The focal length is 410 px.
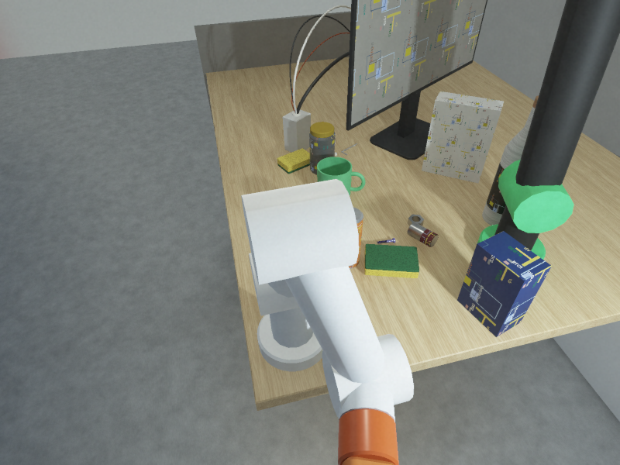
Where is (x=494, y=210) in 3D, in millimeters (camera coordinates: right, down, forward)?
(426, -51, 943)

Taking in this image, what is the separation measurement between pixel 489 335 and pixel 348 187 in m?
0.476

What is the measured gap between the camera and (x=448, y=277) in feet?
2.804

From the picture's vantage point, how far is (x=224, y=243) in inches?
87.70

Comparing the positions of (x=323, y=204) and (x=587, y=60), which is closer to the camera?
(x=323, y=204)

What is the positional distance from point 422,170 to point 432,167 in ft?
0.098

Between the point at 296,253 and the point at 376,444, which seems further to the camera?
the point at 376,444

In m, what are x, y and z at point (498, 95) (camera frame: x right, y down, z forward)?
(0.686, -0.497, 1.488)

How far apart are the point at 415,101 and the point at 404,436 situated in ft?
3.774

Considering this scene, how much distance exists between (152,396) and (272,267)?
4.791 ft

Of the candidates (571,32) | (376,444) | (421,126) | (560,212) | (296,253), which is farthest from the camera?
(421,126)

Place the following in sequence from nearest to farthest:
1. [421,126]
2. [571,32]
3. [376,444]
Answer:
[376,444] → [571,32] → [421,126]

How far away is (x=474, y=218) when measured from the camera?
98.9 cm

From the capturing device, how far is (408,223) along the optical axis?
3.195 feet

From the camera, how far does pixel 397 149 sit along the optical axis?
1209 mm

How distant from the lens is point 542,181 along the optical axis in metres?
0.725

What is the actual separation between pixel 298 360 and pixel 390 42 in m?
0.753

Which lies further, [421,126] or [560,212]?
[421,126]

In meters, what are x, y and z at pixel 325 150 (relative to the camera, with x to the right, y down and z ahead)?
(0.042, -0.215, 1.076)

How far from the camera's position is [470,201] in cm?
103.8

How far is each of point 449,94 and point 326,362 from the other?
2.480ft

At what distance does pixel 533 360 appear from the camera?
5.504ft

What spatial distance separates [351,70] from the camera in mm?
917
